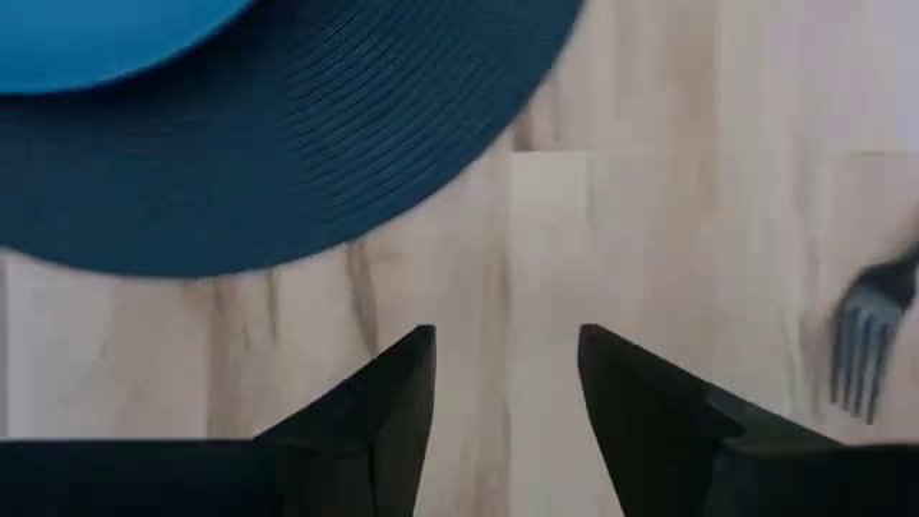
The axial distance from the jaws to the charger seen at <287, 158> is one hundred seven millimetres.
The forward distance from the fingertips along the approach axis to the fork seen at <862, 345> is seventy-eight millimetres.
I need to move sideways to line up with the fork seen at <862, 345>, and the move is one hundred sixty-four millimetres right.
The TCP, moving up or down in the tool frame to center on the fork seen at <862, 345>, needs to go forty-eight millimetres down.
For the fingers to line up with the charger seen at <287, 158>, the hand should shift eighty-five millimetres left.
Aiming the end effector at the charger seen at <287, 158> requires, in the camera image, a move up.
